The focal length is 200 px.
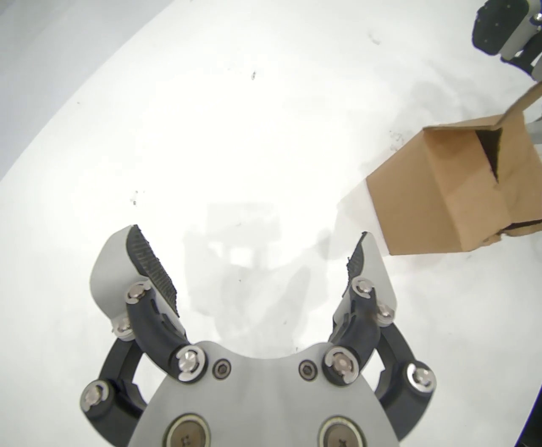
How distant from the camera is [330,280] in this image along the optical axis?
0.180 metres

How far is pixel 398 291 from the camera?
182 millimetres

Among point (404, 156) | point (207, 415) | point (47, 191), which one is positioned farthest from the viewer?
point (47, 191)

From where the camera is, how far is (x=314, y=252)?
18.4 centimetres

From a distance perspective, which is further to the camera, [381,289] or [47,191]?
[47,191]

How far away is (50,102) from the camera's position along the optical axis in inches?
7.59

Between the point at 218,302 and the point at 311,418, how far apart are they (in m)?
0.134

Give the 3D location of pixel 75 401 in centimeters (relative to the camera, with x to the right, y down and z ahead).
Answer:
(-15.7, 14.5, 15.0)

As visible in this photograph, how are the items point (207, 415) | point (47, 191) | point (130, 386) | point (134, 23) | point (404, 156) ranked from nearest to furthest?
1. point (207, 415)
2. point (130, 386)
3. point (404, 156)
4. point (47, 191)
5. point (134, 23)

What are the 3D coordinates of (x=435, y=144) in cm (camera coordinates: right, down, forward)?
(10.8, -5.2, 12.1)

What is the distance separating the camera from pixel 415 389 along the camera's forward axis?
0.058 metres

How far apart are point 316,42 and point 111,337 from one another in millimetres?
365

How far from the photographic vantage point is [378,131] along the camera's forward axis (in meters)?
0.209

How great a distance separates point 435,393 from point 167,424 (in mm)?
240

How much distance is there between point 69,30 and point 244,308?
0.389 m

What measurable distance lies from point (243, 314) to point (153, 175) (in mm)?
150

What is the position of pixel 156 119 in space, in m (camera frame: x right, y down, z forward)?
(-0.105, -0.107, 0.195)

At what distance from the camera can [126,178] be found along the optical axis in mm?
184

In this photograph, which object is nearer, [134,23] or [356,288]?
[356,288]

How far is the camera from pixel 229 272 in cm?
17.6

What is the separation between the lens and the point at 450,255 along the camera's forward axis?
7.52 inches

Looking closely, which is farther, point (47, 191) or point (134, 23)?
point (134, 23)

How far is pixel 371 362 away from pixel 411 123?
0.245m
